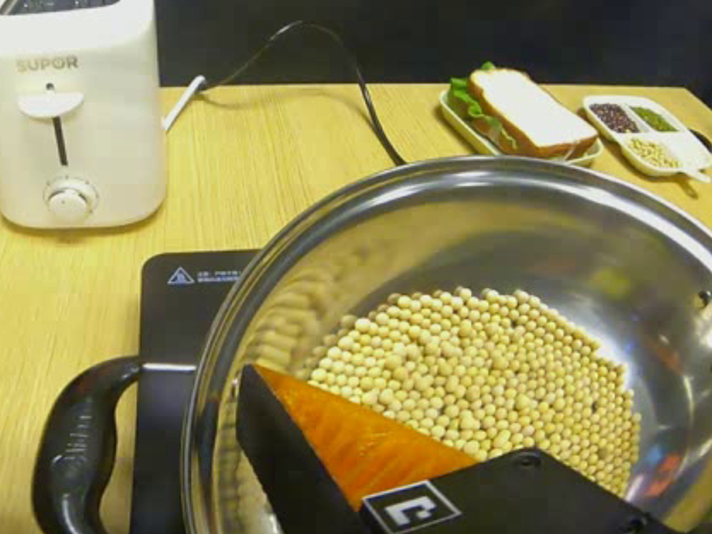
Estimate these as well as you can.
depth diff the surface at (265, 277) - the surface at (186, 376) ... -3.1 centimeters
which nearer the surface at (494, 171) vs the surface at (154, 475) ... the surface at (154, 475)
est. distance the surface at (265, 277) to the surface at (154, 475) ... 9.5 centimeters
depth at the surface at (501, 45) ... 68.7 centimeters
